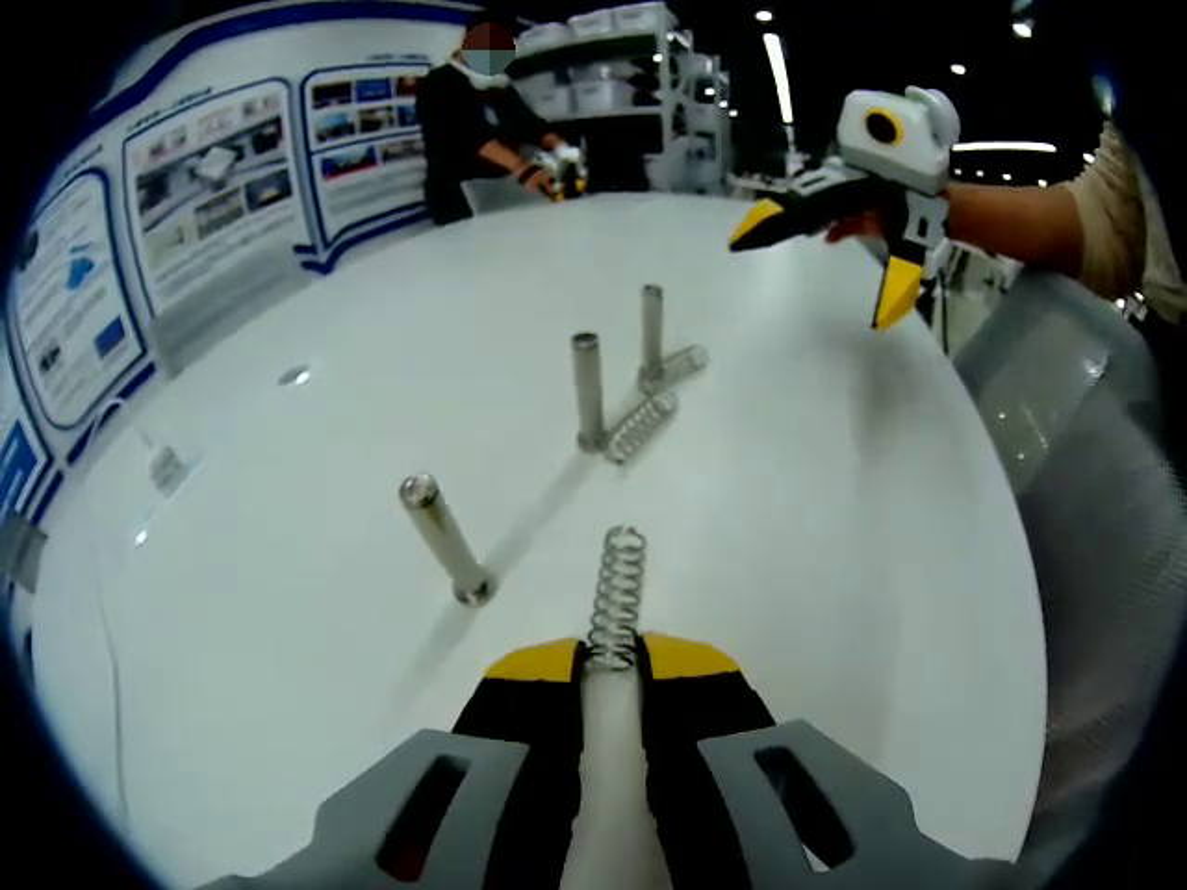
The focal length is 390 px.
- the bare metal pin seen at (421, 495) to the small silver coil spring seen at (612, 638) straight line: 77 mm.
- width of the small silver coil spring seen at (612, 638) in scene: 17 mm.
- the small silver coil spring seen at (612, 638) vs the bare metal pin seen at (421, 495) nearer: The bare metal pin.
